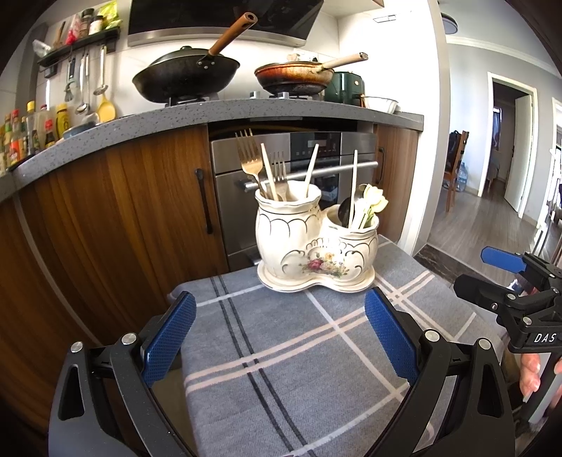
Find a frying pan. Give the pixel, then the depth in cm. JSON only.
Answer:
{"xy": [295, 76], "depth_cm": 61.8}

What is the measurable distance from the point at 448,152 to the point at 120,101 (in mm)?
2500

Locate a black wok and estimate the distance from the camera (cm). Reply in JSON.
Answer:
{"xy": [186, 77], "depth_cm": 43.1}

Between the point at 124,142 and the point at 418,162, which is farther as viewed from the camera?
the point at 418,162

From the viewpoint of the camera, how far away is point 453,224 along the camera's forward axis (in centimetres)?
153.3

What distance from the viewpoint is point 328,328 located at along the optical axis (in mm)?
267

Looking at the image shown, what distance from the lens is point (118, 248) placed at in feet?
1.22

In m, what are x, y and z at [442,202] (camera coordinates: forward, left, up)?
(1.962, -1.845, 0.345)

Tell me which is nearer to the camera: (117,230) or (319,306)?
(319,306)

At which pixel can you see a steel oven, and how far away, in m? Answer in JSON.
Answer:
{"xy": [299, 169], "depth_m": 0.562}

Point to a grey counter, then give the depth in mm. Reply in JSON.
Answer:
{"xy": [211, 113], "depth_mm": 352}

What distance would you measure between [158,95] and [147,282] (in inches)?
20.64

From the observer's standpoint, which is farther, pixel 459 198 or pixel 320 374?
pixel 459 198

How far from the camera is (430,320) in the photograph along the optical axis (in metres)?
0.25

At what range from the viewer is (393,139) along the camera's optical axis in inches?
29.75

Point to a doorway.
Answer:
(509, 141)

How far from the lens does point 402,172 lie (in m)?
0.90

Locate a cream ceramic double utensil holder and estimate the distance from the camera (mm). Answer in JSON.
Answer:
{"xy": [313, 243], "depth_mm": 271}

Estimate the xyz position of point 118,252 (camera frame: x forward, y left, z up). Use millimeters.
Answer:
(373, 355, -45)

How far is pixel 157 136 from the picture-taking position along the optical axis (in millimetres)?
335

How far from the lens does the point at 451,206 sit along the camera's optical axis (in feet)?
6.06

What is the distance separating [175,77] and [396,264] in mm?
692

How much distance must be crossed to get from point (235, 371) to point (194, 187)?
0.36 m
